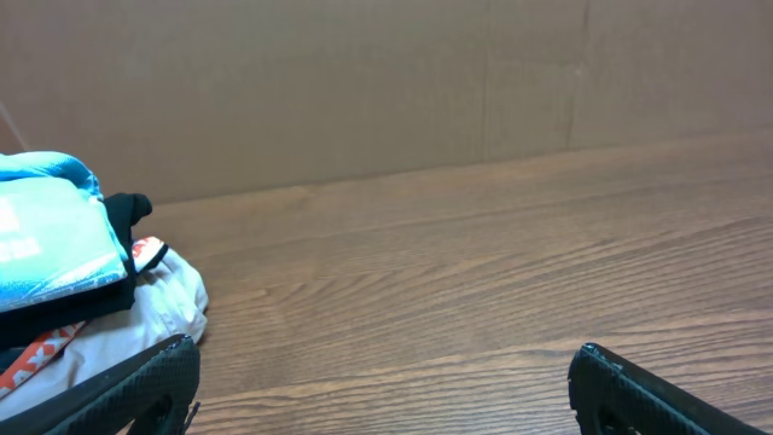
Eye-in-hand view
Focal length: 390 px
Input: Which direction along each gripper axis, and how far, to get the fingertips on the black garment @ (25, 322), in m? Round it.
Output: 0.22 left; 0.09 down; 0.11 forward
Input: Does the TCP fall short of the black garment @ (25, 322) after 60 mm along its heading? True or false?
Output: True.
